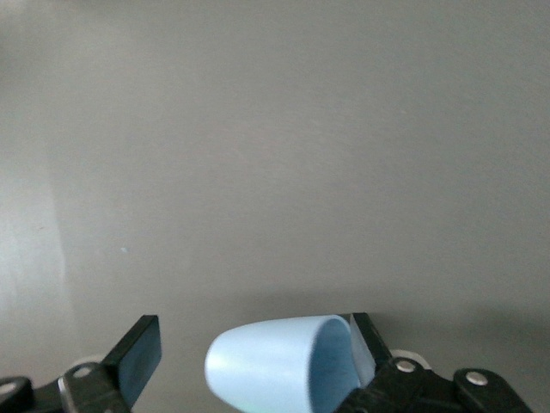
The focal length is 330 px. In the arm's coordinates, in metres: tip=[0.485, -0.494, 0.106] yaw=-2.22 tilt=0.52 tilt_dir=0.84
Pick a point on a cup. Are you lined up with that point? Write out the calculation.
Cup: at (287, 365)
Spot straight below the gripper: (337, 281)
Gap right in the image ~ -0.011 m
Gap up in the image ~ -0.041 m
Image right, in the arm's axes = (cos(yaw), sin(yaw)) = (cos(-2.22), sin(-2.22)) = (-0.605, -0.797)
Image up, in the arm's axes = (-sin(yaw), cos(yaw)) = (0.797, -0.605)
Move = gap right * image right + gap up * image up = -0.011 * (-0.605, -0.797) + (-0.041) * (0.797, -0.605) = (-0.026, 0.034) m
New position = tip + move = (0.485, -0.494) + (-0.026, 0.034) = (0.459, -0.460) m
Length of the move = sqrt((-0.026)**2 + 0.034**2) = 0.043 m
Lined up (within 0.02 m)? 0.043 >= 0.02, so no
